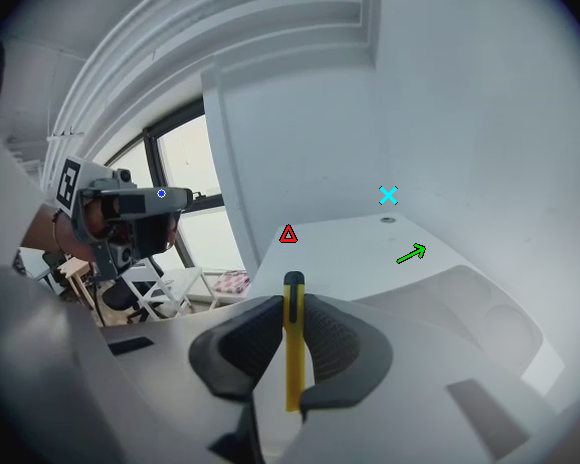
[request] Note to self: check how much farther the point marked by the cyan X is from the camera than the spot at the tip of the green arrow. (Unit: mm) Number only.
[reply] 432
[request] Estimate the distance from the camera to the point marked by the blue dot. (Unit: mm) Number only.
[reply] 124
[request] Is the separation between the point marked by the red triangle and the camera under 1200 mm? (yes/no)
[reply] Yes.
